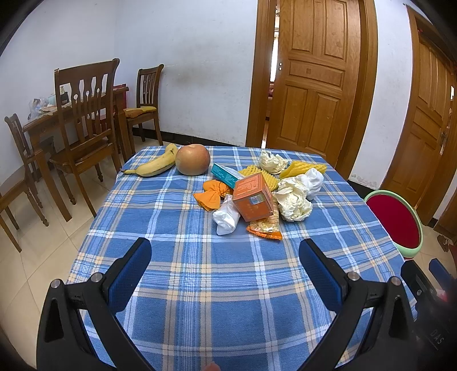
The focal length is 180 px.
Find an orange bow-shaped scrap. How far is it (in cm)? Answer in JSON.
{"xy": [211, 194], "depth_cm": 29.2}
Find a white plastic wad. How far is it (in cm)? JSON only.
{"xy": [227, 218], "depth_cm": 23.5}
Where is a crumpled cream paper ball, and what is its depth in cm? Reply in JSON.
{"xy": [294, 201], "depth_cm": 25.4}
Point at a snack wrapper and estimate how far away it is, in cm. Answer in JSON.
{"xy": [264, 227], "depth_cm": 24.3}
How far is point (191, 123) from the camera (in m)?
1.707
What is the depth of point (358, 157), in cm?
114.2
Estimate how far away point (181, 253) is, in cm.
21.6
